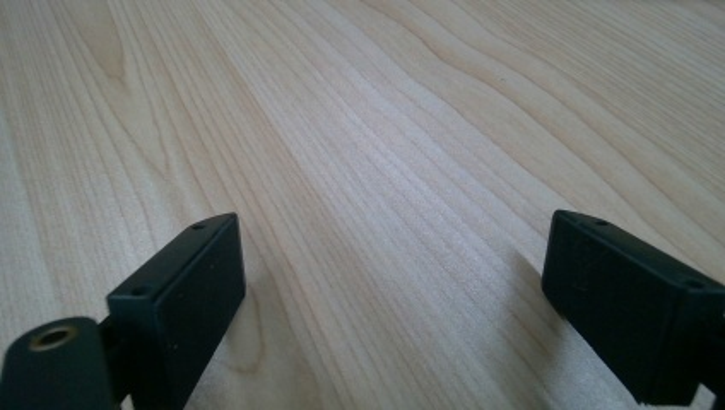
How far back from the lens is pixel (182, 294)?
around 61 mm
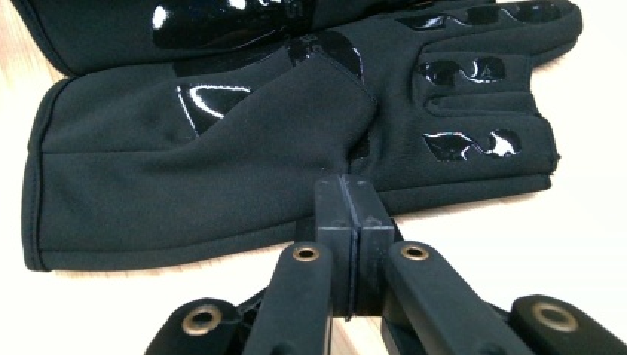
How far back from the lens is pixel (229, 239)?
around 115 mm
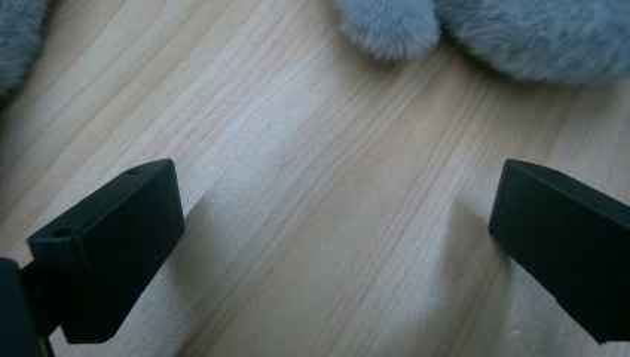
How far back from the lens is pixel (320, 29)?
around 127 mm
